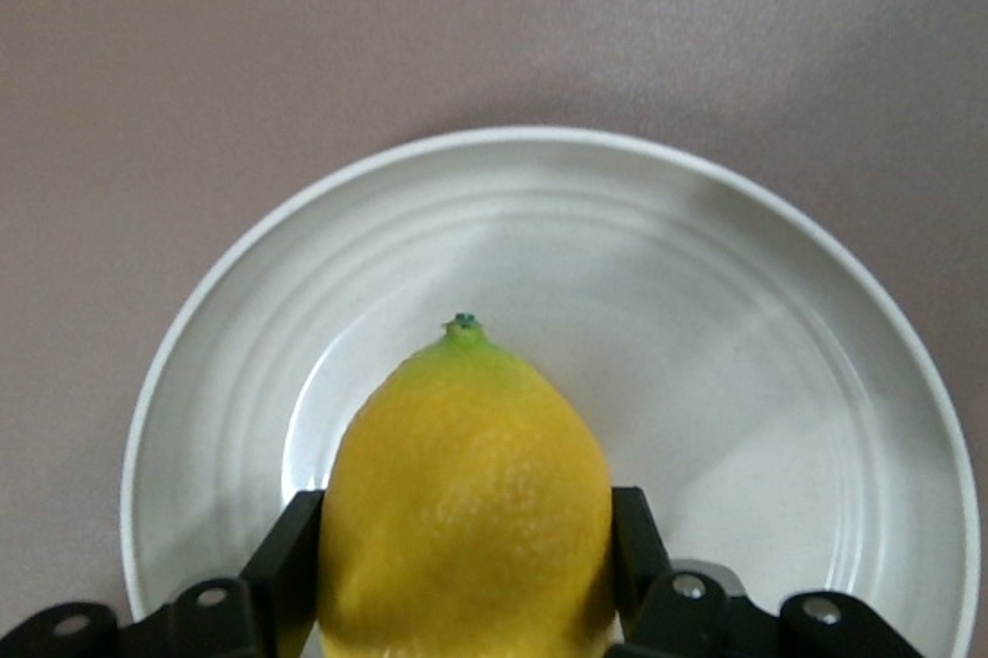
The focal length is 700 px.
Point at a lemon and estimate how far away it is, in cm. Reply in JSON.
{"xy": [465, 531], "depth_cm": 12.2}
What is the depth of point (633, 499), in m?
0.147
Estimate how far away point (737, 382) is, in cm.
17.4
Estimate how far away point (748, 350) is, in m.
0.173
